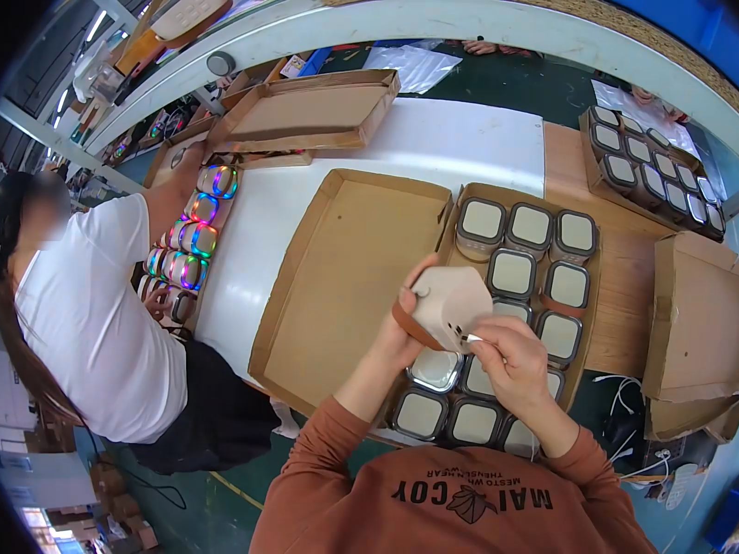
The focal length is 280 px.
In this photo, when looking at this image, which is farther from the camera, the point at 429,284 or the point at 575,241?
the point at 575,241

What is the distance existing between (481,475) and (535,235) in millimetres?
401

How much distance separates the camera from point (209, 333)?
0.689m

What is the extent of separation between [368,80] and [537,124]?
1.512 feet

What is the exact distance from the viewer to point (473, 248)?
0.513 metres

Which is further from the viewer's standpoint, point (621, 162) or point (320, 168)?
point (320, 168)

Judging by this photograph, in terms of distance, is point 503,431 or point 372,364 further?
point 503,431

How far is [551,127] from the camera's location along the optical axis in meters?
0.546

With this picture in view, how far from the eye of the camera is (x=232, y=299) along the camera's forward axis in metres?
0.715

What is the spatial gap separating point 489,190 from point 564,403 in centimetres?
42.7

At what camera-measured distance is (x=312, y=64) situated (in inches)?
33.41

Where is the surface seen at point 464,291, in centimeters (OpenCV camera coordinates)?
(10.6, 1.5, 30.4)

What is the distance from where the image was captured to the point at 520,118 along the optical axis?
58.0cm

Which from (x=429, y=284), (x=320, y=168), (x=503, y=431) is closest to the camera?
(x=429, y=284)

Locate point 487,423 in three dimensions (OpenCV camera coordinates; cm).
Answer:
(19.2, 24.3, 39.5)

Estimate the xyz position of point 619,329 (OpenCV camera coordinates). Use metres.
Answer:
(0.501, 0.100, 0.399)

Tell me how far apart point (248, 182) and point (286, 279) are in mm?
369

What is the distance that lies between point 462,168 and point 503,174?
0.095 meters

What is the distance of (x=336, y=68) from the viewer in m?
0.891

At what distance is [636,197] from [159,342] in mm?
1027

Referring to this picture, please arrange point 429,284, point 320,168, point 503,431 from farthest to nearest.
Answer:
point 320,168 > point 503,431 > point 429,284

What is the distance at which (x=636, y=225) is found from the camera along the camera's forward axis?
1.424 feet

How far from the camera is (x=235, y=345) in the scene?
26.74 inches
